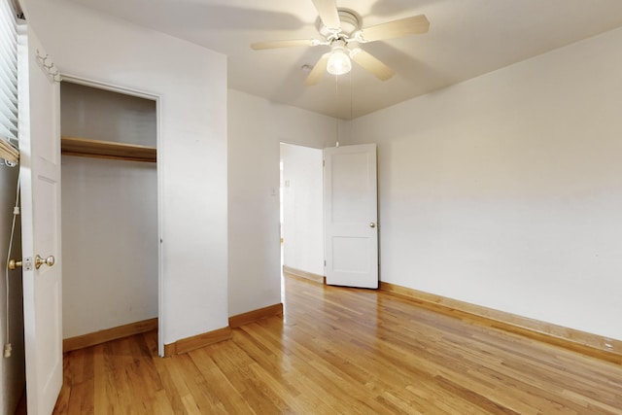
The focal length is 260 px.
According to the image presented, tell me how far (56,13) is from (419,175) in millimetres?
3689

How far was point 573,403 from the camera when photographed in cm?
165

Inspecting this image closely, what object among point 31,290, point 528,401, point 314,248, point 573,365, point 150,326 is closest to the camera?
point 31,290

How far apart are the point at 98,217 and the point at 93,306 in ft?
2.62

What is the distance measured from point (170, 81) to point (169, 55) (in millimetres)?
212

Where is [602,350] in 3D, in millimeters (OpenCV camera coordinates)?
(2428, 1192, 2207)

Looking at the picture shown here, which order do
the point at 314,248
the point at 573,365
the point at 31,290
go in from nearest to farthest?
1. the point at 31,290
2. the point at 573,365
3. the point at 314,248

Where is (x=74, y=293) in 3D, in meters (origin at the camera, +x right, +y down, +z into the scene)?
(-2.05, 0.75, 2.29)

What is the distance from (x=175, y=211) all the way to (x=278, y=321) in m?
1.60

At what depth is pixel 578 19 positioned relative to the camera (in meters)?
2.05

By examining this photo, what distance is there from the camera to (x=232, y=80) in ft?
9.45

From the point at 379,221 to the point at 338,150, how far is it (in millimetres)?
1245

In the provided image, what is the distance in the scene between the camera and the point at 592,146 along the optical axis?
2301 mm

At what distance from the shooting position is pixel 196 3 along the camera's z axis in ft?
6.04

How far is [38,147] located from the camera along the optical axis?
1.39m

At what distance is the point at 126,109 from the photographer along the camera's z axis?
2502 mm

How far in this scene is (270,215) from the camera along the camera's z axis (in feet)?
10.9

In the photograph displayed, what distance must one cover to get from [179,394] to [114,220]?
1648 mm

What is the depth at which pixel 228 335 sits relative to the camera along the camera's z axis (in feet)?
8.19

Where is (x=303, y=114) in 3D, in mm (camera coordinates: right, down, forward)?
(-104, -1332, 3777)

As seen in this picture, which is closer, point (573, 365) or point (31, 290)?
point (31, 290)

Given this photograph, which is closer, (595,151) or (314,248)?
(595,151)

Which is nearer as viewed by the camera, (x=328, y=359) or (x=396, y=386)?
(x=396, y=386)
